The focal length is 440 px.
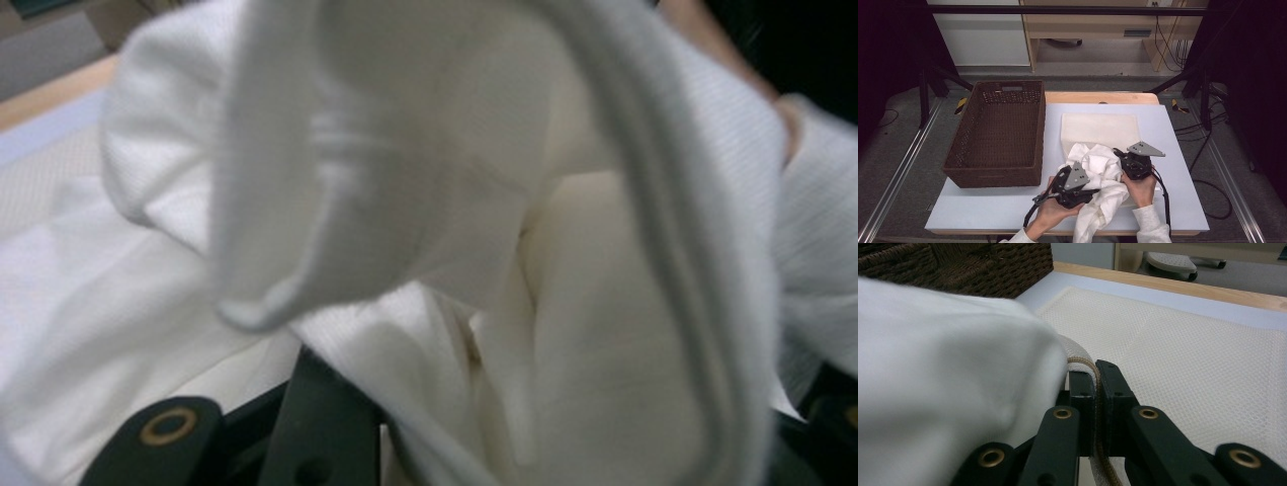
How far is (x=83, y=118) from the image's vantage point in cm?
34.1

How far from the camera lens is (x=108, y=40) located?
158.8 cm

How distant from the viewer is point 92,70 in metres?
0.407

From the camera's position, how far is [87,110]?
0.349m

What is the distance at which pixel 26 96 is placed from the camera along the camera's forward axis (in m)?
0.376

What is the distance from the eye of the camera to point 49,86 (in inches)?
15.30

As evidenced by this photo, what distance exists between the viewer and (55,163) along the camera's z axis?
0.996 feet

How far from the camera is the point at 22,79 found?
57.31 inches

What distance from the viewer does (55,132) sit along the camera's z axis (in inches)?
12.95
